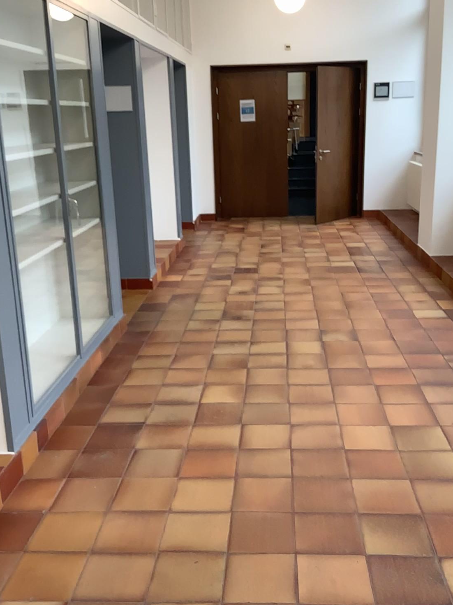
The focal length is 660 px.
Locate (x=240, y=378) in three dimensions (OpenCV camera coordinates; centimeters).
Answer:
(8, 44, 389)

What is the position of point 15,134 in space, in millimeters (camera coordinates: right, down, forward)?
(-1260, -1003, 3955)

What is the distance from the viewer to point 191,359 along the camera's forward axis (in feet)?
13.8

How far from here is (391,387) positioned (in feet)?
12.1

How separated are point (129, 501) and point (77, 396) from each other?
1.12 metres

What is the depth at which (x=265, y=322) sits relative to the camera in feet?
15.9

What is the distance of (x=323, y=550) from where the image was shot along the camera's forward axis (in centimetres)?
236

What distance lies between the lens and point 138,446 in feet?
10.3

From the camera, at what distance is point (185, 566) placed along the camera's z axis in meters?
2.31

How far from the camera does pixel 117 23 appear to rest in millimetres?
4672

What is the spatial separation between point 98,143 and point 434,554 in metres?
3.38

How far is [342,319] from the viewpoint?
4.81 metres

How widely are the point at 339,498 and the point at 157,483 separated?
2.51 feet

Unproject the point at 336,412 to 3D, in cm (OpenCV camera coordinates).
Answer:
(57, 56, 341)

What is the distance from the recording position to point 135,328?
480 cm

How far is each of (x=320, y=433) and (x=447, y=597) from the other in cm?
114
